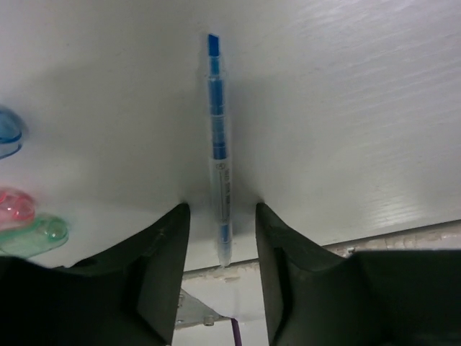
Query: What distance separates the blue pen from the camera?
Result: Approximately 10.9cm
